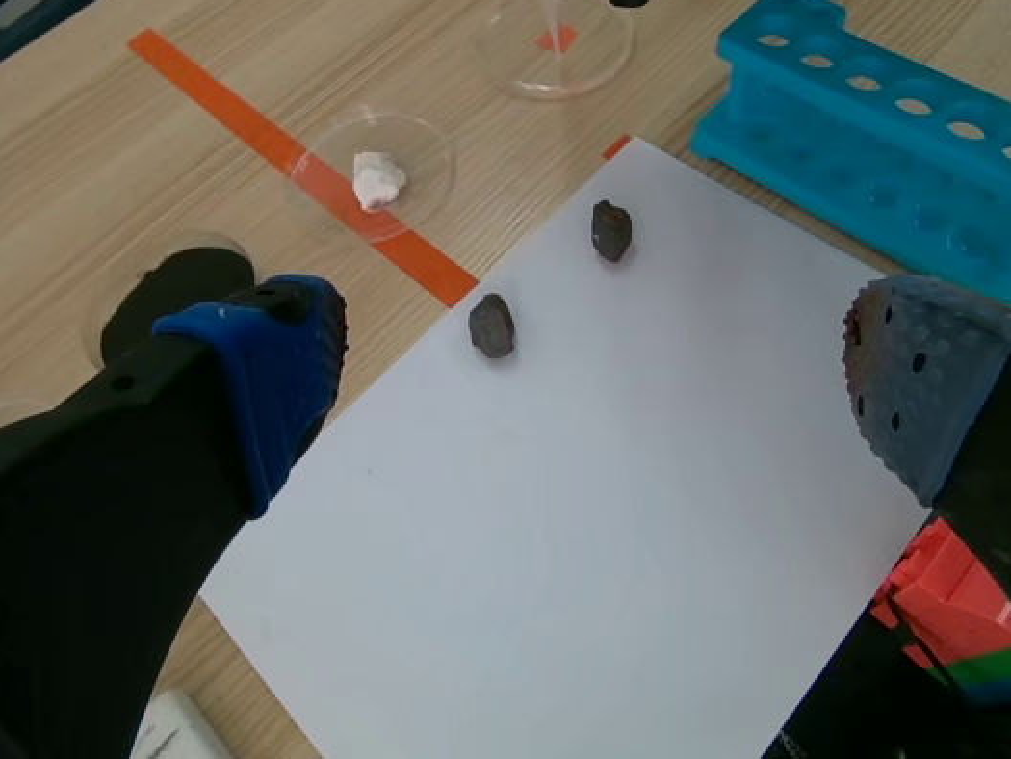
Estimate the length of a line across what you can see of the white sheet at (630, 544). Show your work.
Real size ≈ 21.0 cm
Edge pixels: (426, 334), (790, 710)
Apparent size = √((790 - 426)² + (710 - 334)²) = 523 px
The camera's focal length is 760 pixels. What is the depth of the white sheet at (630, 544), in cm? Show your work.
Depth = focal length × real size / apparent size = 760 × 21.0 / 523 = 30.5 cm
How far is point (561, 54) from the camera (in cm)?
43.9
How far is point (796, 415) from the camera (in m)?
0.313
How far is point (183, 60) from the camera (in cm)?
48.6
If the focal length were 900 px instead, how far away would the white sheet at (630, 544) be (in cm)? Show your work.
Depth = focal length × real size / apparent size = 900 × 21.0 / 523 = 36.1 cm
